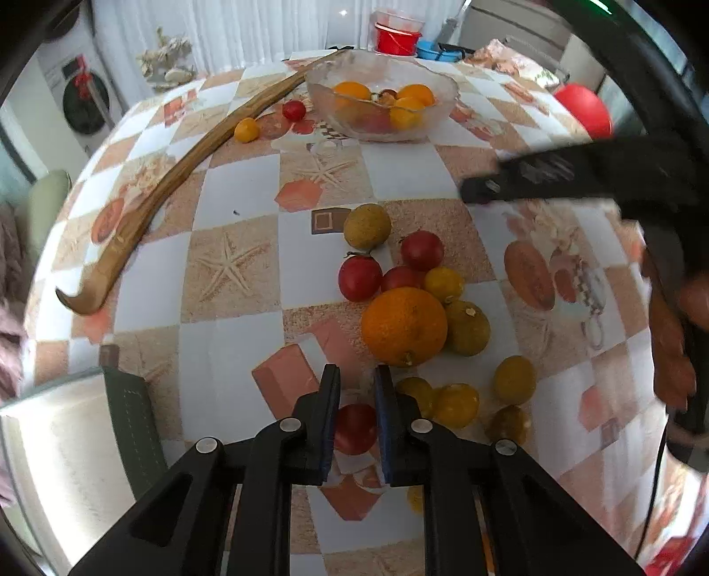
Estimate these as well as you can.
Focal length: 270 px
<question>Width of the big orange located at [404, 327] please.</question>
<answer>3.6 centimeters</answer>
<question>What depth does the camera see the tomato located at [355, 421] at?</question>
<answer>10.8 centimeters</answer>
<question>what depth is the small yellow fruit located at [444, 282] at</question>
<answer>13.1 centimeters</answer>
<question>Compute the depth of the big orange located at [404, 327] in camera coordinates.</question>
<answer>10.5 centimeters</answer>
